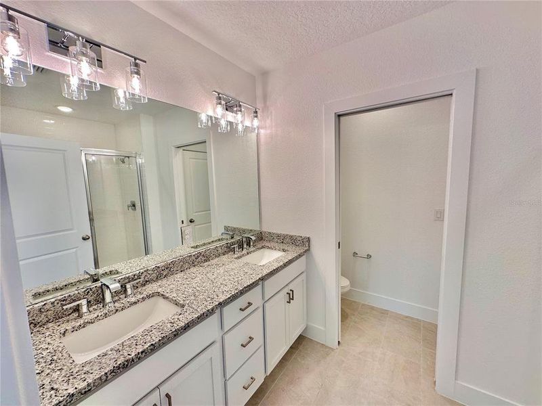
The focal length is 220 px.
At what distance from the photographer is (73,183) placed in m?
1.10

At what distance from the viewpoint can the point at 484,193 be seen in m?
1.30

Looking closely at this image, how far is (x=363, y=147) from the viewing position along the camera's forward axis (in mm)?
2445

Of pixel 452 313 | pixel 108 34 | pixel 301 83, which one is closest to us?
pixel 108 34

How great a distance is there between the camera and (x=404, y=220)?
230cm

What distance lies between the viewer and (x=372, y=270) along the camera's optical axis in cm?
254

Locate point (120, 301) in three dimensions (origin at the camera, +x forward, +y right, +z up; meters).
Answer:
(1.16, -0.78, -0.51)

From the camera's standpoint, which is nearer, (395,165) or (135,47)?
(135,47)

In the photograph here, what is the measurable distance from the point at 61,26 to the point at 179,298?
55.7 inches

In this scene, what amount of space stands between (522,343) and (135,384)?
6.57 ft

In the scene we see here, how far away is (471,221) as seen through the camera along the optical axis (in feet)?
4.42

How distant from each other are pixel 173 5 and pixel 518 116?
200cm

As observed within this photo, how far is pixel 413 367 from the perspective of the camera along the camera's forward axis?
5.70ft

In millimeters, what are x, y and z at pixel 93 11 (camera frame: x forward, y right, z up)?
(1117, -884, 955)

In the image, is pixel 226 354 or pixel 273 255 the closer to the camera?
pixel 226 354

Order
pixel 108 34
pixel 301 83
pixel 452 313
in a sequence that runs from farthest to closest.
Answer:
pixel 301 83, pixel 452 313, pixel 108 34

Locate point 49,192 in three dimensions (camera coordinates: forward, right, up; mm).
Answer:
(1024, -1012, 48)

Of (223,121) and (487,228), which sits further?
(223,121)

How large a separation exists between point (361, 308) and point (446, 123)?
80.7 inches

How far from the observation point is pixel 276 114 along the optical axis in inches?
79.5

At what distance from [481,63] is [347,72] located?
76 cm

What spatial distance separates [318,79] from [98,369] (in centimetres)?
208

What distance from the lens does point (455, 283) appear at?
1416mm
